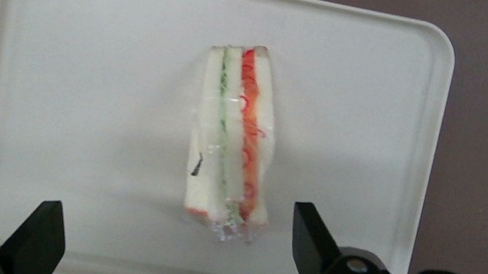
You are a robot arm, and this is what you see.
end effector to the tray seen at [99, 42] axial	166 millimetres.
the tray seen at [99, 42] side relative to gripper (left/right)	Left.
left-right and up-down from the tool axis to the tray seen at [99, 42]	Left by 77 millimetres, up by 58 millimetres.
